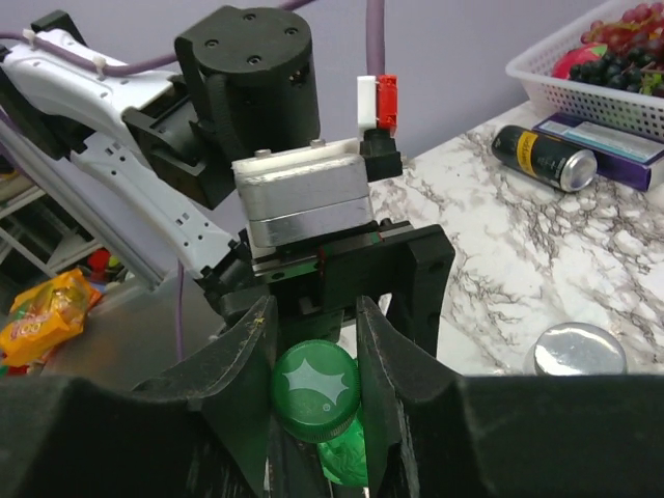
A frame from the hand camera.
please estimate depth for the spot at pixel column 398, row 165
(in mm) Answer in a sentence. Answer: The spot at pixel column 398, row 165 appears at a camera distance of 143 mm.
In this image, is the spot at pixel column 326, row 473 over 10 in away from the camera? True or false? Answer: False.
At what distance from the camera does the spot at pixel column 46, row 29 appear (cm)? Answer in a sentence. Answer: The spot at pixel column 46, row 29 is at a depth of 36.4 cm.
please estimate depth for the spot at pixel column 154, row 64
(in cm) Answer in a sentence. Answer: Relative to the camera, the spot at pixel column 154, row 64 sits at a depth of 30.4 cm.
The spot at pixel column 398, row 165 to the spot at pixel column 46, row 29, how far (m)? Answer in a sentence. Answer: The spot at pixel column 398, row 165 and the spot at pixel column 46, row 29 sit about 0.397 m from each other.
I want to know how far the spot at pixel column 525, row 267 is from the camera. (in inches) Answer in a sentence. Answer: From where the picture was taken, the spot at pixel column 525, row 267 is about 19.2 in away.
